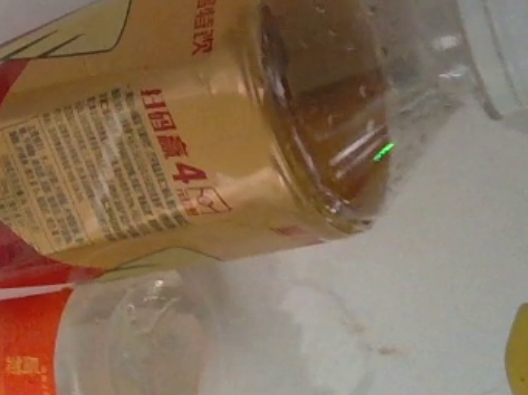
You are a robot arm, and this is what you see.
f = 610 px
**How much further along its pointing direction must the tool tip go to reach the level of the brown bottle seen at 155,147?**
The brown bottle seen at 155,147 is 1.1 inches ahead.

